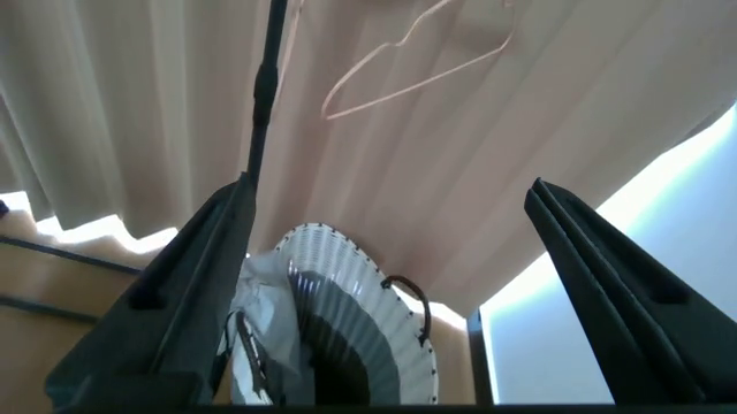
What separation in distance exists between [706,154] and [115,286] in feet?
4.70

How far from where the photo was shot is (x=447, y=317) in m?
1.31

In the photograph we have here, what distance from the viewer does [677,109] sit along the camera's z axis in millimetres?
798

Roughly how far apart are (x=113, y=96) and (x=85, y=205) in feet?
1.43

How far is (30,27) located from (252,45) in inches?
15.53

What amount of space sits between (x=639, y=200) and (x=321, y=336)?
84.7cm

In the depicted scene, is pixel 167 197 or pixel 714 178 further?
pixel 167 197

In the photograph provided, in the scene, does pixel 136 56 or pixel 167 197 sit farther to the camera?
pixel 167 197

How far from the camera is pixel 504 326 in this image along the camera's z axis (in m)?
1.13

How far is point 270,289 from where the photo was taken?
0.73 m

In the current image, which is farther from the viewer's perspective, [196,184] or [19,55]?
[196,184]

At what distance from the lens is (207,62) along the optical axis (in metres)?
0.74

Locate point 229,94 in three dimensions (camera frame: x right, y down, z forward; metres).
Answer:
(-0.298, -0.244, 0.795)

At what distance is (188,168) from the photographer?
3.158ft

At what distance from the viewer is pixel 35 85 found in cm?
75.7

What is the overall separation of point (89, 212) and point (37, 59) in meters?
0.49

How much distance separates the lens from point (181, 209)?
42.59 inches

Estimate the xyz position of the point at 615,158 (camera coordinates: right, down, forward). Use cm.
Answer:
(61.1, -12.4, 91.3)

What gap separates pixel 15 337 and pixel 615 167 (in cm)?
149.3

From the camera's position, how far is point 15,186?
0.97 metres

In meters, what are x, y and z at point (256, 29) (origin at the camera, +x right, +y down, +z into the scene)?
(-0.208, -0.332, 0.685)
